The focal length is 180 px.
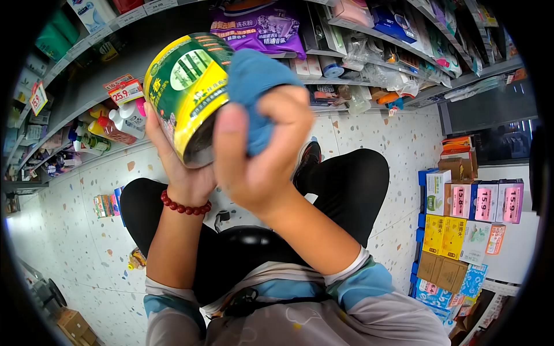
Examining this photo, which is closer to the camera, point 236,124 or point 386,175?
point 236,124

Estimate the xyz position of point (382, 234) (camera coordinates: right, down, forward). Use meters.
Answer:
(0.721, 0.419, 0.978)

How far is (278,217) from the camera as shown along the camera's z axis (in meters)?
0.202

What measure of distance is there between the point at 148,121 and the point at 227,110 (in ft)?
0.402

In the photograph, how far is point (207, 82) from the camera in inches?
5.07

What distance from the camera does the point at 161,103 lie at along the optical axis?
0.460 feet

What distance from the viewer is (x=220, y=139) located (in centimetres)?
11.7

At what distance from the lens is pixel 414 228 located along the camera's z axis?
3.550ft

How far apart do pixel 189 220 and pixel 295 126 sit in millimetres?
205

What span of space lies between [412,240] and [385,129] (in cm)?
96.8

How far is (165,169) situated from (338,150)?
87.3 cm

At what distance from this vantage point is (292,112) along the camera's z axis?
0.109m

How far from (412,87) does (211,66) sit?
2.975 feet

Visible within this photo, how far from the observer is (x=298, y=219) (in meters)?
0.209

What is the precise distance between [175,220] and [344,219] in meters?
0.343

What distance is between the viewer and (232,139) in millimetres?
117

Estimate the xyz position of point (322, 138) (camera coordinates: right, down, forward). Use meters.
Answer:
(0.245, -0.172, 0.883)

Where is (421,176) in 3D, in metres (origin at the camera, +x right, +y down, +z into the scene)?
(1.191, 0.043, 1.077)

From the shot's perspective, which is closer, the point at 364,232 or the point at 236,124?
the point at 236,124

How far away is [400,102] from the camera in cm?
87.9
